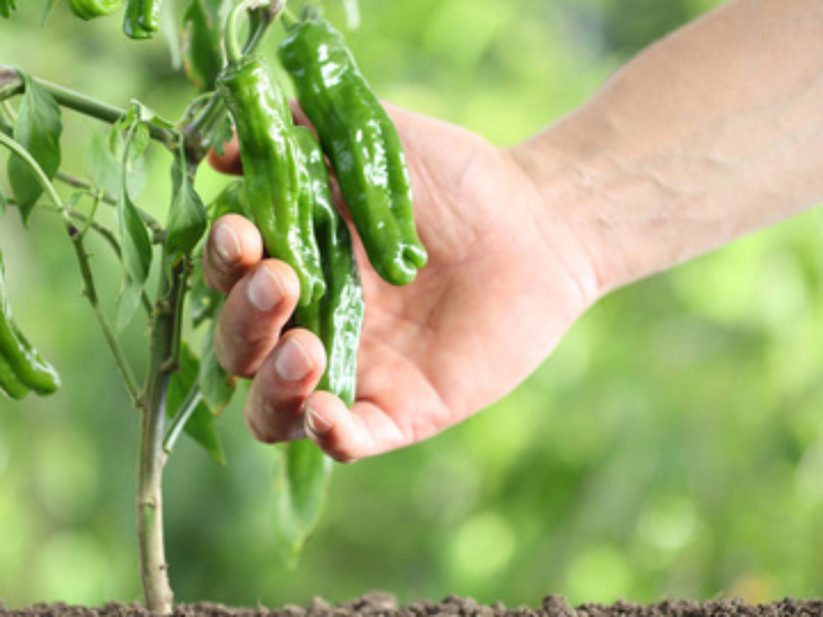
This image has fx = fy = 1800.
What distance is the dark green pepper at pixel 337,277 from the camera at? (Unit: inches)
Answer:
26.7 in
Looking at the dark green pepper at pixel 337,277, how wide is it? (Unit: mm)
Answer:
26 mm
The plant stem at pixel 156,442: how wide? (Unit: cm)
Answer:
0.9 cm
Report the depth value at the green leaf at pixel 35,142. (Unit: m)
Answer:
0.620 m
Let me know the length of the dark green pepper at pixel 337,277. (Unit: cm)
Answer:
10.5 cm
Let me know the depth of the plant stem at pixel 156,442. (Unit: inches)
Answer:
26.5 in
